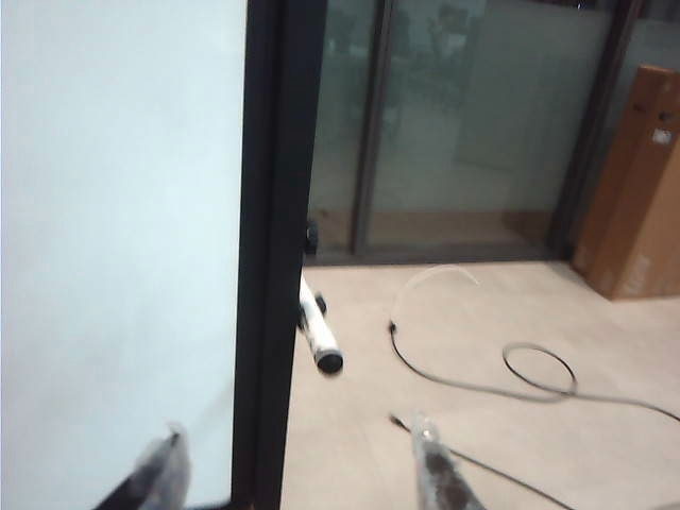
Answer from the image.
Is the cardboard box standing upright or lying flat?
Standing upright
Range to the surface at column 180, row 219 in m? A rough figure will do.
The surface at column 180, row 219 is at a depth of 0.3 meters.
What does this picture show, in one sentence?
It shows an indoor space with a black-framed white panel in the foreground, loose cables on a light floor, and a glass partition behind.
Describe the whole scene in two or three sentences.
A white panel with a thick black frame fills the left side, with a white, black-tipped bar sticking out from behind it. On the right, dark cables lie across a pale floor, with a tall brown cardboard box by a glass wall with dark frames. Two blurry gripper fingertips poke in at the bottom.
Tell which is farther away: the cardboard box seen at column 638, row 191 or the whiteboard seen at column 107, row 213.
In this photo, of the cardboard box seen at column 638, row 191 and the whiteboard seen at column 107, row 213, the more distant one is the cardboard box.
